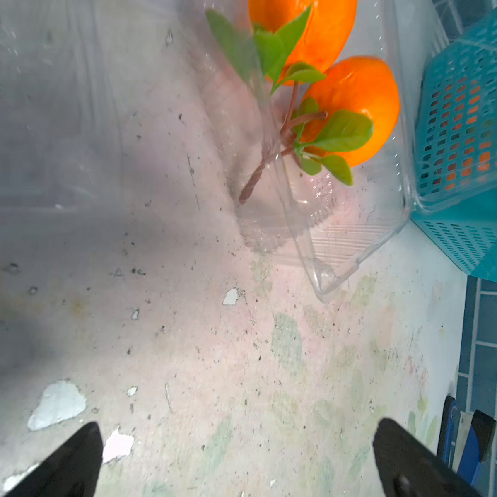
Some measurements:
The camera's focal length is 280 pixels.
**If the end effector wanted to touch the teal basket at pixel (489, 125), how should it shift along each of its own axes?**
right: 0.237 m; up: 0.080 m; forward: 0.228 m

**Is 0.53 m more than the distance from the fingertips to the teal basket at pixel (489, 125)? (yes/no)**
yes

